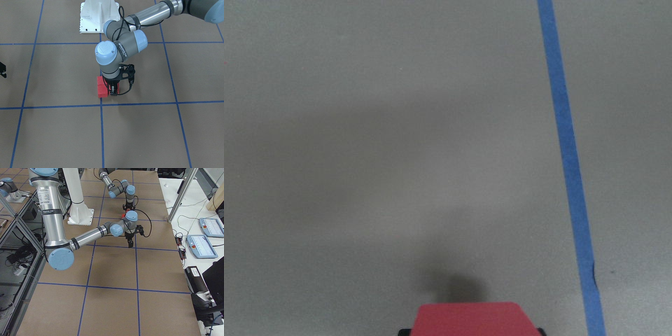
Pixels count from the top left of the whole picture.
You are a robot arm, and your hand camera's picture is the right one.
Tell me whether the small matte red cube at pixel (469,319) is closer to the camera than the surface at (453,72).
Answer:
yes
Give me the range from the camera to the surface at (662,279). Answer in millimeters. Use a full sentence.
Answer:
From the viewpoint of this photo, the surface at (662,279) is 190 mm away.
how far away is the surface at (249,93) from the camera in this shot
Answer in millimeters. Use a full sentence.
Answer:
The camera is separated from the surface at (249,93) by 211 mm.
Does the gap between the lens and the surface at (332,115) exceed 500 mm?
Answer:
no
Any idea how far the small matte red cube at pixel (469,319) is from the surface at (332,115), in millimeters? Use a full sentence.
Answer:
The distance separating the small matte red cube at pixel (469,319) and the surface at (332,115) is roughly 146 mm.
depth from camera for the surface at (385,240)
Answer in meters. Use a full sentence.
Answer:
The surface at (385,240) lies at roughly 0.195 m from the camera.
